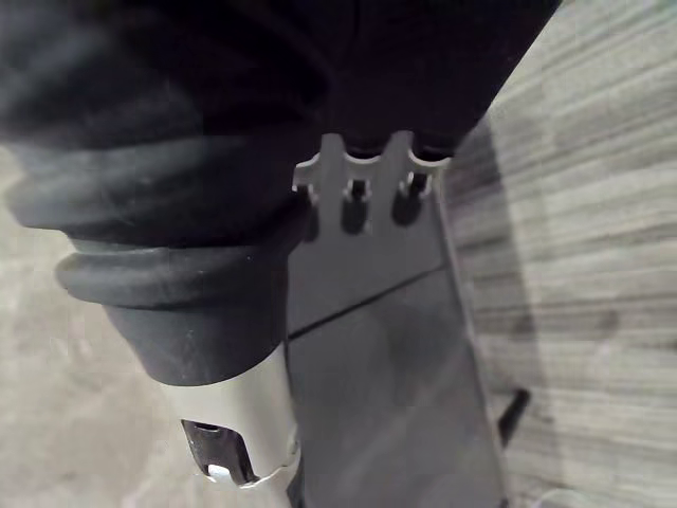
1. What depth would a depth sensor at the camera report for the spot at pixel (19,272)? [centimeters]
18.5
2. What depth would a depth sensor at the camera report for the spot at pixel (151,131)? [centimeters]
4.5
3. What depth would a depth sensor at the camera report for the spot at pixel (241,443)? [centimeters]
8.1
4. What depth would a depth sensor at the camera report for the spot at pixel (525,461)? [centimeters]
72.8
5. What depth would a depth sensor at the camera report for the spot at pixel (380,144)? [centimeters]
14.6
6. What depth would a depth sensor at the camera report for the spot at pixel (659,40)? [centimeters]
44.2
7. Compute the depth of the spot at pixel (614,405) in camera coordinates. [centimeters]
58.9
